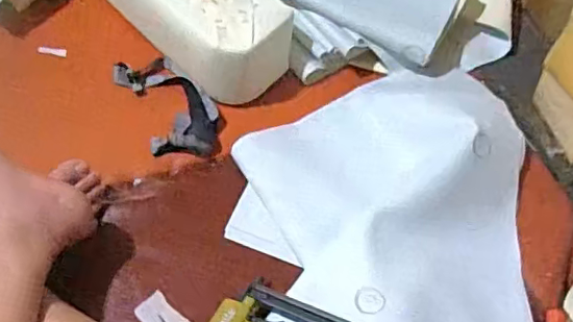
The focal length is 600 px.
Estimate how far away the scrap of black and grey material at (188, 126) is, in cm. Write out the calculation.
Opposite edges: (156, 58), (208, 157)
Physical size ≈ 17.2 cm
Apparent size = sqrt((208 - 156)^2 + (157 - 58)^2) = 112 px
Depth = focal length * physical size / apparent size = 600 * 17.2 / 112 = 92.1 cm
